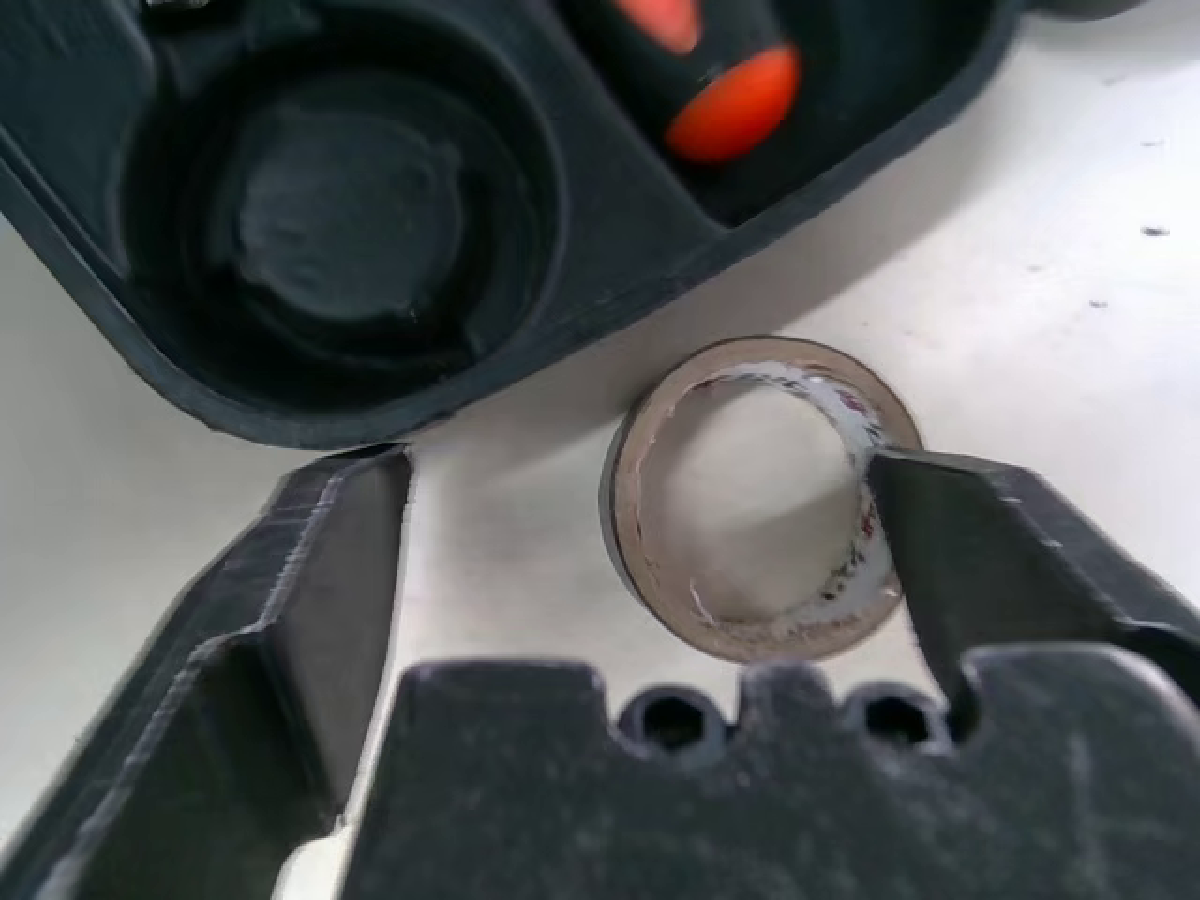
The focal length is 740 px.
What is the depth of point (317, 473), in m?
0.09
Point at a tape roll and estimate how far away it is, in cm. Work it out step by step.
Location: (855, 600)
Endpoints: (735, 660), (779, 337)
Size in pixels = sqrt((779 - 735)**2 + (660 - 337)**2) = 326 px
Real size ~ 4.8 cm
Depth = focal length * real size / size in pixels = 740 * 4.8 / 326 = 10.9 cm
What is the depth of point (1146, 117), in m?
0.12
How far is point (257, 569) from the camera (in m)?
0.07
